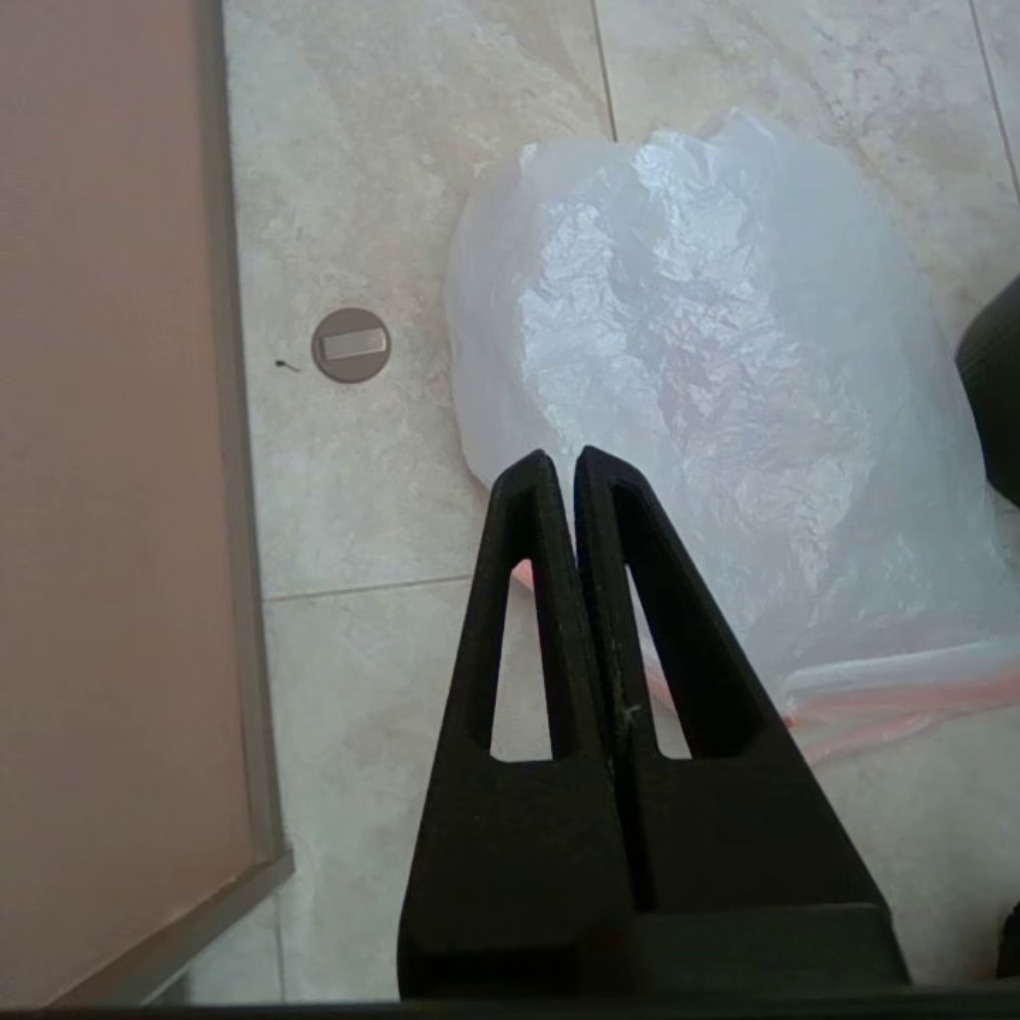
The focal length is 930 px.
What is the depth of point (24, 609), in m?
0.36
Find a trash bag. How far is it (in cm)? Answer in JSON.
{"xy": [689, 309], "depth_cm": 53.9}
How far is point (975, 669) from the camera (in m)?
0.62
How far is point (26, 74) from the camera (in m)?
0.40
